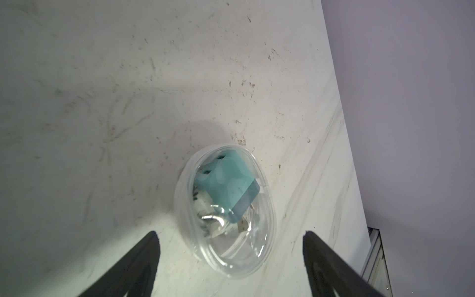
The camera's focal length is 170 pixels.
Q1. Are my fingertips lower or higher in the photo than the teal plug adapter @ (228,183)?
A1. The fingertips are lower in the photo.

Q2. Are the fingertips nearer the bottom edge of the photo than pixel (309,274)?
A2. No.

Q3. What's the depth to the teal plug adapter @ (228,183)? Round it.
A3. Maybe 14 centimetres.

